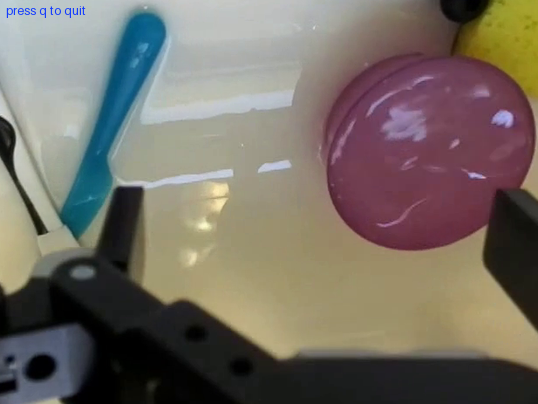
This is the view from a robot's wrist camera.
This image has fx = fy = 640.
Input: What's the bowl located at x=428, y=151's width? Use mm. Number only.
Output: 121
